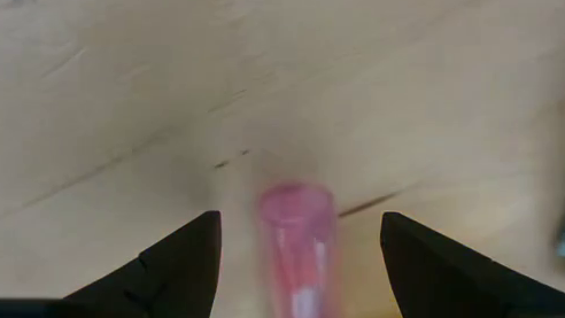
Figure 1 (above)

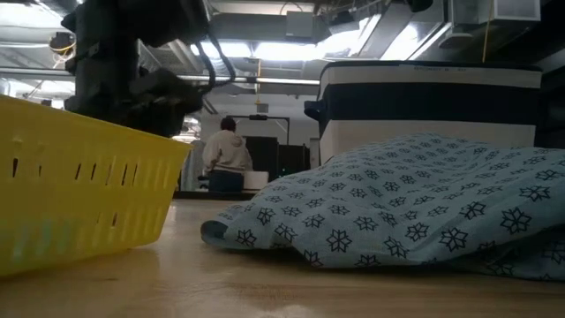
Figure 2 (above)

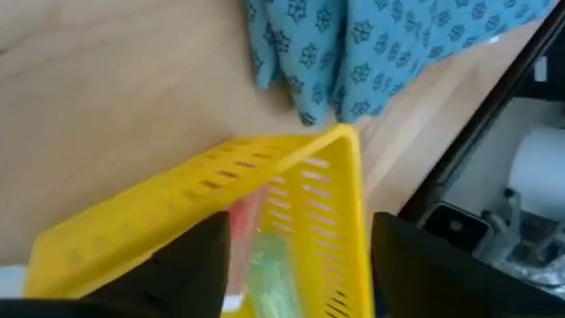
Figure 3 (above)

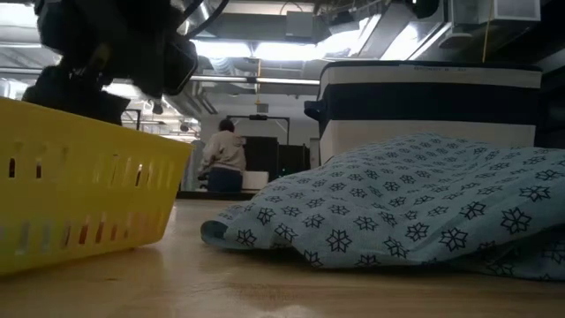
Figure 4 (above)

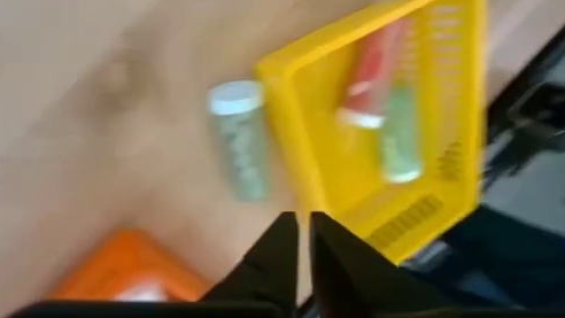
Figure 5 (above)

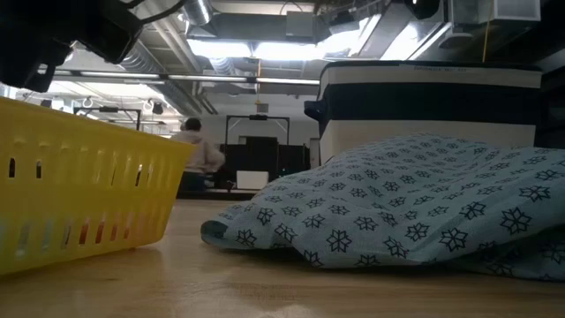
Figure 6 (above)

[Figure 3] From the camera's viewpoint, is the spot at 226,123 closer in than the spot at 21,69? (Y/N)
N
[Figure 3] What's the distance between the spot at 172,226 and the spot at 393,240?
Roughly 2.3 inches
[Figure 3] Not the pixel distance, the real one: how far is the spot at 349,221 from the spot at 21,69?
Roughly 5.1 inches
